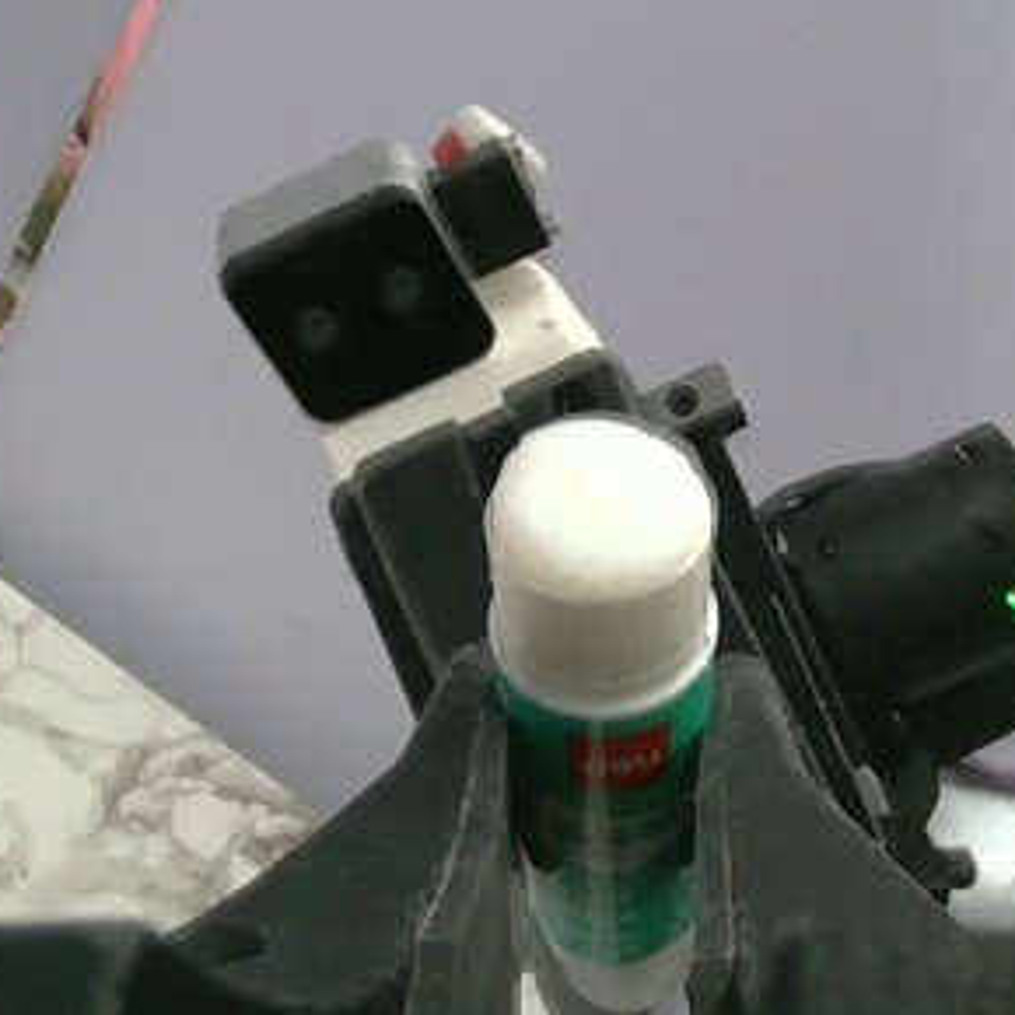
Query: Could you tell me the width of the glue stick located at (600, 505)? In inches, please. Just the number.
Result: 0.7
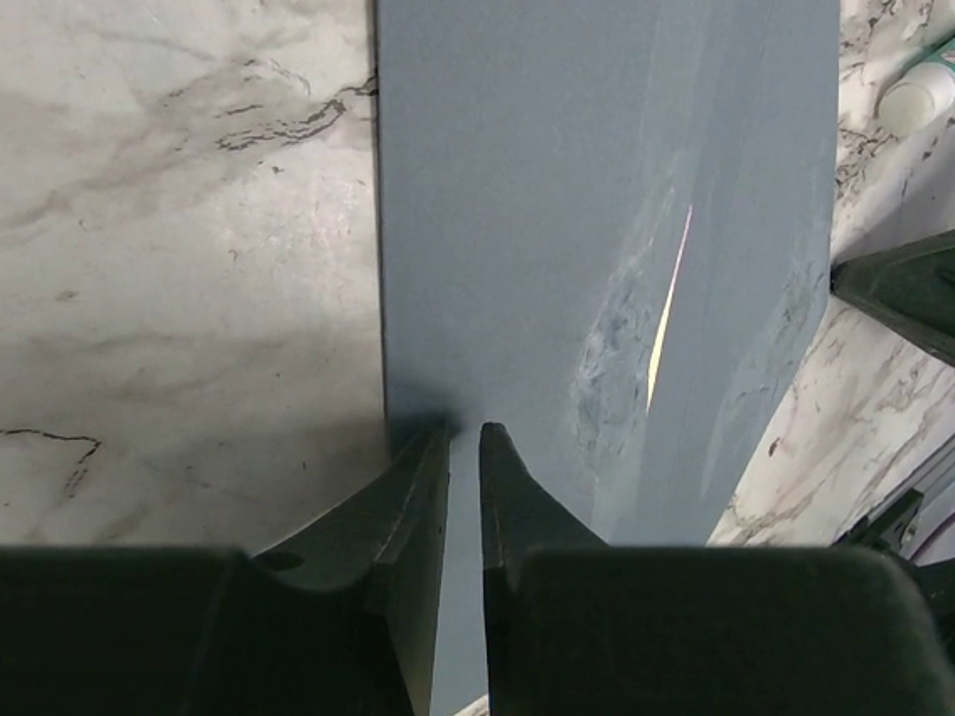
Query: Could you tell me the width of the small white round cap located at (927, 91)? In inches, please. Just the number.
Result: 0.7
